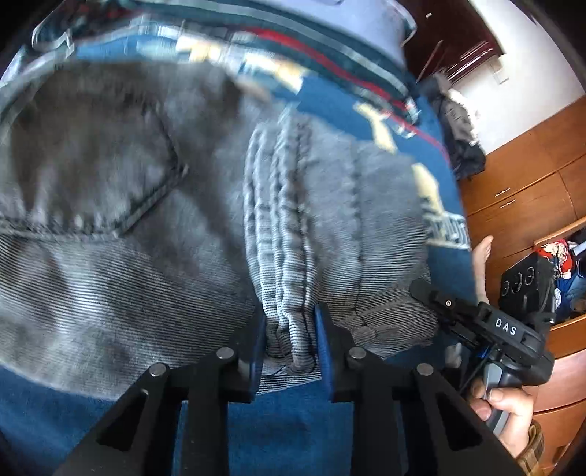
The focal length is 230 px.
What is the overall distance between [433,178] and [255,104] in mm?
303

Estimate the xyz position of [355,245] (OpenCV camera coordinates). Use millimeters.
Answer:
(44, -4, 144)

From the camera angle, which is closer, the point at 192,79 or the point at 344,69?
the point at 192,79

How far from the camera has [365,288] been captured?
0.470 feet

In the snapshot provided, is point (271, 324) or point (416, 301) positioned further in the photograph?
point (416, 301)

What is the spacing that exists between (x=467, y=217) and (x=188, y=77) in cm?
157.5

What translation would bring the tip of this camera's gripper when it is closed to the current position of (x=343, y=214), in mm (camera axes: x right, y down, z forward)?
(36, -60, 14)

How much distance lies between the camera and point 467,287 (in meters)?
0.274

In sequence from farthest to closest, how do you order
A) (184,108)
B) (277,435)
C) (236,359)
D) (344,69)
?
(344,69)
(184,108)
(277,435)
(236,359)

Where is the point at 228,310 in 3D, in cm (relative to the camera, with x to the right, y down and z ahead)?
(-3.0, 2.8, 10.5)

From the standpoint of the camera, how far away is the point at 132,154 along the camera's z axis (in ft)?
0.308

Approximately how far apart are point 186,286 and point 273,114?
0.489ft

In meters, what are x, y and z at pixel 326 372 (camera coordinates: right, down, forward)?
(0.014, 0.045, 0.075)

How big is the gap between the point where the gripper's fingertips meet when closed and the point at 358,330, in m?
0.046

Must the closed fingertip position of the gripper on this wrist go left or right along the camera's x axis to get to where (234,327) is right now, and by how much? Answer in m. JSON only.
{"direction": "left", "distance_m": 0.027}

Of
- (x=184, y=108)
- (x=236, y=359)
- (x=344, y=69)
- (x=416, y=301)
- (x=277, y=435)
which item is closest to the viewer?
(x=236, y=359)

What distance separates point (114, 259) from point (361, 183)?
0.546 ft

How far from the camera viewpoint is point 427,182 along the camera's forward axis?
286mm

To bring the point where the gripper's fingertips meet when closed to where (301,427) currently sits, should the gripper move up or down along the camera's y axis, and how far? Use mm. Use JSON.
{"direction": "down", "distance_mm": 68}

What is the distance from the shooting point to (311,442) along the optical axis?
10.0cm

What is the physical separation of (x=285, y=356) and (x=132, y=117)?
163mm

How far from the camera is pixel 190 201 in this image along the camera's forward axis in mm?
115

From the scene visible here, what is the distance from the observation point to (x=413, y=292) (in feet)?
0.498

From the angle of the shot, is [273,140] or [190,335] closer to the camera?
[190,335]

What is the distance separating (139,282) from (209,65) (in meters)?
0.175

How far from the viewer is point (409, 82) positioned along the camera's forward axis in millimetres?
368

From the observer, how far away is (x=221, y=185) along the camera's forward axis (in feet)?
0.424
